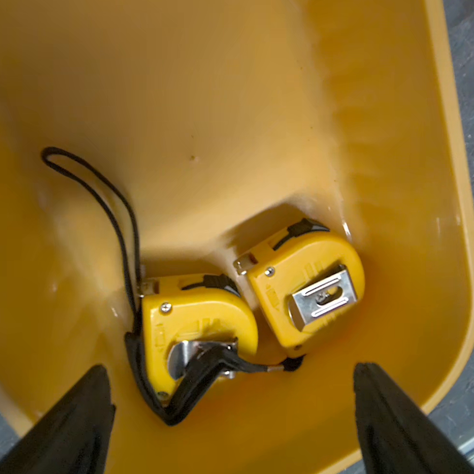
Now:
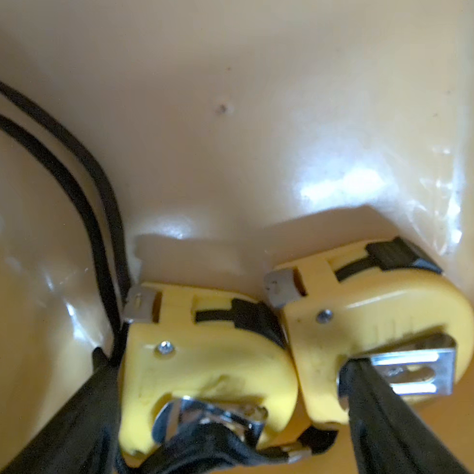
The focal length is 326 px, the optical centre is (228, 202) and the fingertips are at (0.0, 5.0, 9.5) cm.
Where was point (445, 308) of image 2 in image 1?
[337, 249]
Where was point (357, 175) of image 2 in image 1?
[275, 185]
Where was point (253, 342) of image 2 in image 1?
[220, 296]
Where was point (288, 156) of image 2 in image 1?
[234, 180]
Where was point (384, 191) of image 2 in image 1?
[292, 191]
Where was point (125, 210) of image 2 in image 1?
[140, 230]
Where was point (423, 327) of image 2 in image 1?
[328, 264]
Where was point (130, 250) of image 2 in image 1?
[141, 256]
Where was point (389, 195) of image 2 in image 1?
[295, 193]
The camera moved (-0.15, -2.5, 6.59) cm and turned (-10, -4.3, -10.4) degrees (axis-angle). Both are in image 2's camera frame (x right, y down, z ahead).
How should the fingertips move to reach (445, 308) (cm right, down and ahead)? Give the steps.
In image 1: (337, 249)
Lens distortion: small
Corrected for the turn = (337, 249) rotated by (10, 4.3, 10.4) degrees = (358, 214)
Shift in y = 214 - 308 = -94 px
Pixels from centre = 214 - 202 = 12 px
Depth = (focal length · move down - pixels from centre · move ahead) / shift = (326 · (-2.5) - 12 · 6.59) / (-94) = (-815 - 79.08) / (-94) = -894.08 / (-94) = 9.5 cm
Right of the camera ≈ 6.3 cm
Down from the camera ≈ 2.9 cm
Offset = (right, down, depth) - fingertips = (6.3, 2.9, 9.5) - (0.0, 5.0, 9.5) = (6.3, -2.1, 0.0) cm
If I closed now, would that point be between the fingertips? no
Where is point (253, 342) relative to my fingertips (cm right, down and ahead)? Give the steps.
In image 1: (220, 296)
Lens distortion: small
Corrected for the turn = (220, 296) rotated by (10, 4.3, 10.4) degrees = (233, 236)
Shift in y = 236 - 342 = -106 px
Pixels from centre = 236 - 202 = 34 px
Depth = (focal length · move down - pixels from centre · move ahead) / shift = (326 · (-2.5) - 34 · 6.59) / (-106) = (-815 - 224.06) / (-106) = -1039.06 / (-106) = 9.8 cm
Right of the camera ≈ 0.7 cm
Down from the camera ≈ 4.0 cm
Offset = (right, down, depth) - fingertips = (0.7, 4.0, 9.8) - (0.0, 5.0, 9.5) = (0.7, -1.0, 0.3) cm
If I closed now, would that point be between the fingertips? maybe
